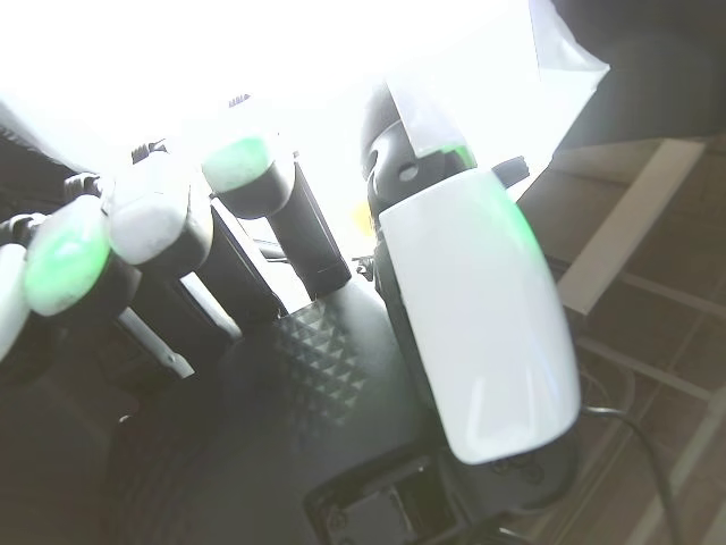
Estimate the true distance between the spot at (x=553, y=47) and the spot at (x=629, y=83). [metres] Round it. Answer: I'd say 0.22 metres.
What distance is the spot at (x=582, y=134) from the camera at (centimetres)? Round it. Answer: Its depth is about 82 centimetres.
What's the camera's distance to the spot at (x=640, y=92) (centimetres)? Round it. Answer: About 69 centimetres.
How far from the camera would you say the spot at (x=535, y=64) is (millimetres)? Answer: 565 millimetres.
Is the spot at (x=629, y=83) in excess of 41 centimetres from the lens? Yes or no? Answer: yes
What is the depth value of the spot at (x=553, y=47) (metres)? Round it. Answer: Roughly 0.57 metres from the viewpoint.
